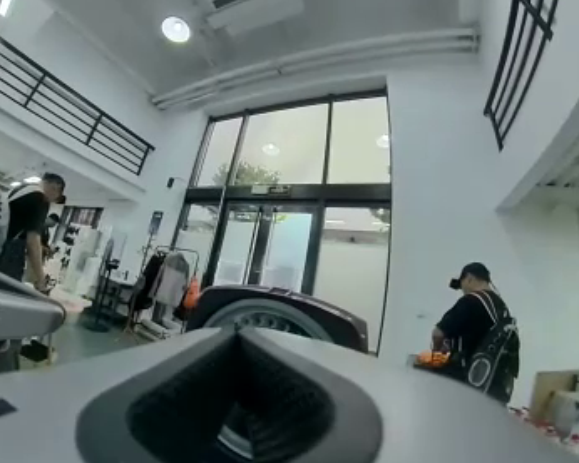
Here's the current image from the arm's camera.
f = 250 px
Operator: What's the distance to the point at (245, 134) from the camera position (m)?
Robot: It's roughly 4.444 m from the lens.
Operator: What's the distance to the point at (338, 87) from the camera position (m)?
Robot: It's roughly 3.733 m from the lens.
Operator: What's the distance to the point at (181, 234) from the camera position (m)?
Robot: It's roughly 4.299 m from the lens.
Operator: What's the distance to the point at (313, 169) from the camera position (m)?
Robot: It's roughly 3.714 m from the lens.
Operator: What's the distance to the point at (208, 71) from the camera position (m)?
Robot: It's roughly 4.440 m from the lens.
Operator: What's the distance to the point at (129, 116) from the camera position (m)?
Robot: It's roughly 4.181 m from the lens.
